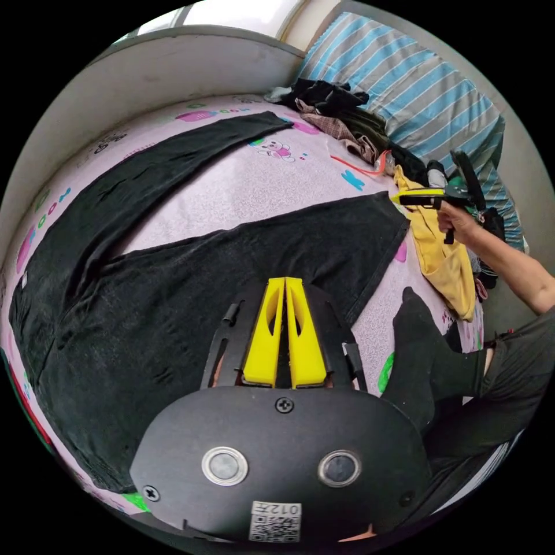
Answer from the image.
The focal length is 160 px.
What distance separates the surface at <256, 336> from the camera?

Somewhere near 0.078 m.

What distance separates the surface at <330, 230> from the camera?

Somewhere near 0.337 m.

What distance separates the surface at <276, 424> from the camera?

Somewhere near 0.041 m.

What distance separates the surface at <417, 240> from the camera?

Somewhere near 0.484 m.

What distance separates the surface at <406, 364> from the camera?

Somewhere near 0.219 m.

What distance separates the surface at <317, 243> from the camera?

Somewhere near 0.309 m.

